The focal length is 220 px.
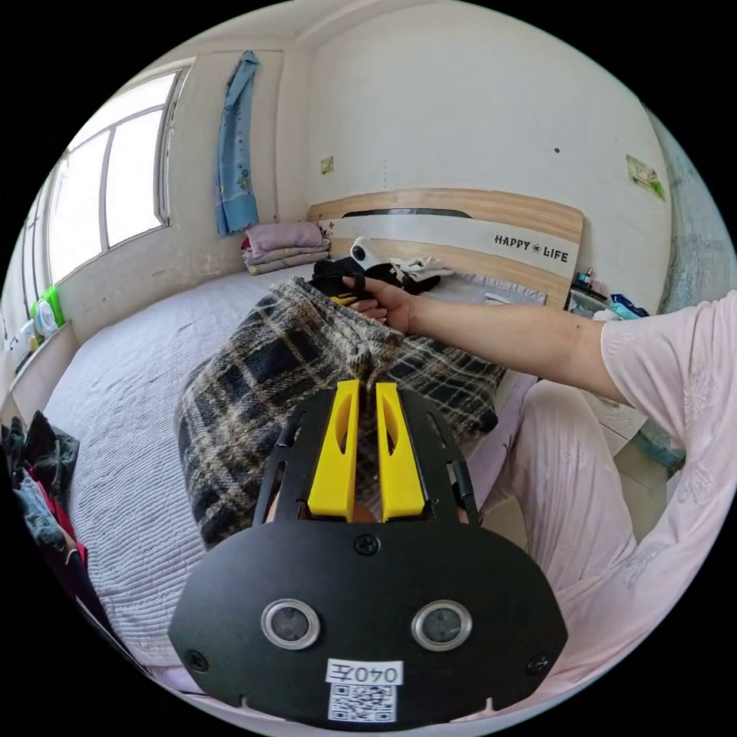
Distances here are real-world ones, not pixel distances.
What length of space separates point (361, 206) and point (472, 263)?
1026mm

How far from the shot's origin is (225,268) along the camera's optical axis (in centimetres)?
167.7

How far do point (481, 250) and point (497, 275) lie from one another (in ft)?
0.537

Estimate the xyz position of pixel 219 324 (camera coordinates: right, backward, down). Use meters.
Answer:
(-0.638, -0.756, -0.209)

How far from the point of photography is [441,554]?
1.67 inches

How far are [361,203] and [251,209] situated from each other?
104.9 cm

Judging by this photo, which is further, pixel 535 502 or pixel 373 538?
pixel 535 502

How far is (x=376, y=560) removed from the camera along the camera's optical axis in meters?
0.042

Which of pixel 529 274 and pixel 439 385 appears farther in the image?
pixel 529 274

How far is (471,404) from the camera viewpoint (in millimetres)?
335

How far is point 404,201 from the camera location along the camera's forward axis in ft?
3.864

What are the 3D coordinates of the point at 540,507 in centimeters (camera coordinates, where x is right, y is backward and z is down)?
(31.8, -28.9, 25.1)

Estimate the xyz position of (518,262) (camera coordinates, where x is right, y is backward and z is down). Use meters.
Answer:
(0.764, -0.891, -0.589)

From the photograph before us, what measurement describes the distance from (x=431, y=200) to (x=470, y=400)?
1348mm

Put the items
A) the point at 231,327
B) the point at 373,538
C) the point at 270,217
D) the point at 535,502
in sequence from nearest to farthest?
the point at 373,538 < the point at 535,502 < the point at 231,327 < the point at 270,217

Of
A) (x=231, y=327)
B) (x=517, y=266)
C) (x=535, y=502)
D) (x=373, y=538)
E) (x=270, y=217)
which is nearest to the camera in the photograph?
(x=373, y=538)

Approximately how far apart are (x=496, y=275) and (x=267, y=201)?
217.1 cm

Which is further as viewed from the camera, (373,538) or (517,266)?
(517,266)

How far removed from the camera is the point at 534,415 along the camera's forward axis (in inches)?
14.22

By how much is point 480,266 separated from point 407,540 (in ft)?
4.363

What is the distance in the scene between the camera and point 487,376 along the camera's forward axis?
0.402m

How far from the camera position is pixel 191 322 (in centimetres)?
81.0

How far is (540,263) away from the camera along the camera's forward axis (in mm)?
817
